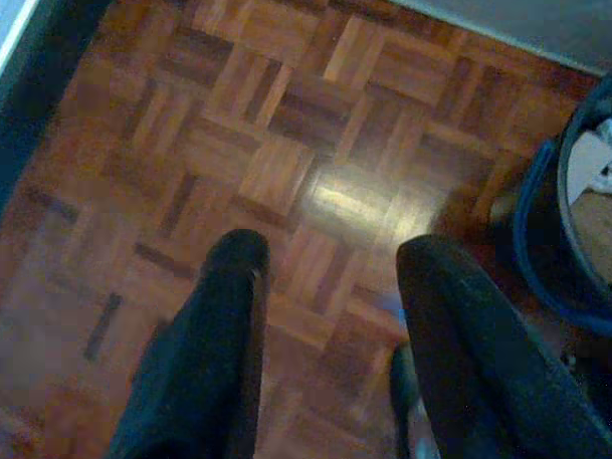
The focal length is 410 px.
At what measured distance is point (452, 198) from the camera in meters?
0.644

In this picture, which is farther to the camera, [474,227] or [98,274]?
[98,274]

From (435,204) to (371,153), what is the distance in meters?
0.132

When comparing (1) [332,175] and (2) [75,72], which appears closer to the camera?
(1) [332,175]

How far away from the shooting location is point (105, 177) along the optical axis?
0.720m

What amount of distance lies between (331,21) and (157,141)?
365 millimetres

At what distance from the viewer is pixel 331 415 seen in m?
0.634

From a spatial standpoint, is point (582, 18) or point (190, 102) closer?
point (582, 18)

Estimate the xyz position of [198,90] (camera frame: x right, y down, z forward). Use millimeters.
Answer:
(-189, -244, 714)

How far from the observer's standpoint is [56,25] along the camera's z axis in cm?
68.7

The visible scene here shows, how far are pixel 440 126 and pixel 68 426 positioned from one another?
31.15 inches

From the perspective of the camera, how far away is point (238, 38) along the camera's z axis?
0.714 meters

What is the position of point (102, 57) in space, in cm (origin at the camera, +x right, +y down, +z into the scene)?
(-37.6, -31.7, 74.6)

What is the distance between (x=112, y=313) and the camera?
69.1cm

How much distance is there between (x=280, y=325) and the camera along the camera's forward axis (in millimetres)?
655

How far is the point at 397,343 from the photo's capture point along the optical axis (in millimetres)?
633

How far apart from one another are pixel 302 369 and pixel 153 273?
11.64 inches
